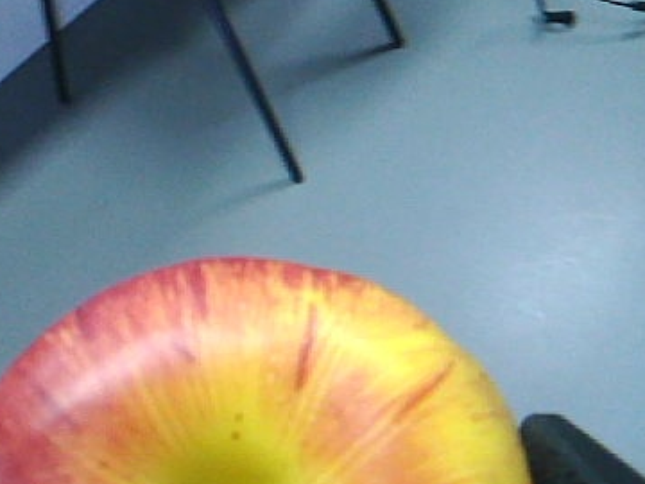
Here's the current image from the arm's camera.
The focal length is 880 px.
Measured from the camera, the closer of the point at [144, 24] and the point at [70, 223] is the point at [70, 223].
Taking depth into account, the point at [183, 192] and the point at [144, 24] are 0.44 metres apart.
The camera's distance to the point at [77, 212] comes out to 1.52 metres.
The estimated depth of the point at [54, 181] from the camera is 1.56 metres.
